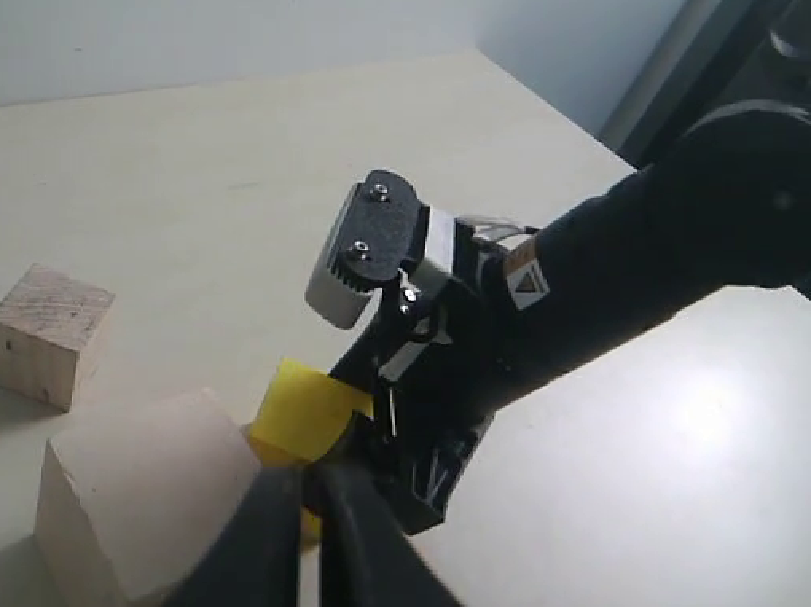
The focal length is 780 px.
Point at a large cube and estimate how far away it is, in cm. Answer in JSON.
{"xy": [131, 494], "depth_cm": 32.0}
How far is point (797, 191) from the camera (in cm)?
23.7
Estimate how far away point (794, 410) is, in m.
0.654
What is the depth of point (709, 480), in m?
0.560
